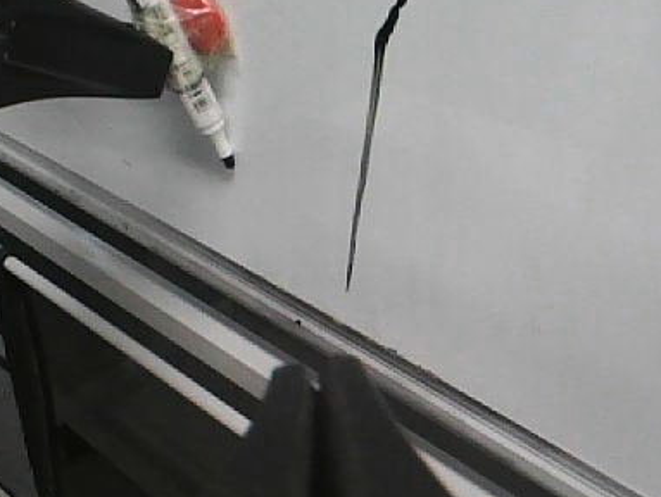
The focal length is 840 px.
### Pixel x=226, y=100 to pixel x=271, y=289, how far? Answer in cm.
9.2 cm

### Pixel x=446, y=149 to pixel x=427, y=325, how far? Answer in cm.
7.7 cm

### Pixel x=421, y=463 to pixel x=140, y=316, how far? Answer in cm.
41.2 cm

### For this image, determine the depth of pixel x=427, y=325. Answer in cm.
33.4 cm

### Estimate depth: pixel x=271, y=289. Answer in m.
0.396 m

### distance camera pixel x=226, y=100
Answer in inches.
14.1 in

